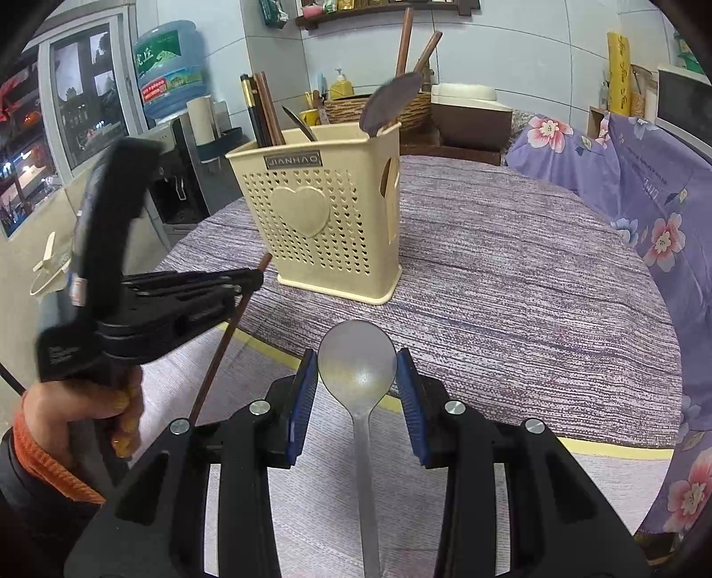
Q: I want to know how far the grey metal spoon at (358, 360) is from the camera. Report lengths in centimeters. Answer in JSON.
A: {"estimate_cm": 12.4}
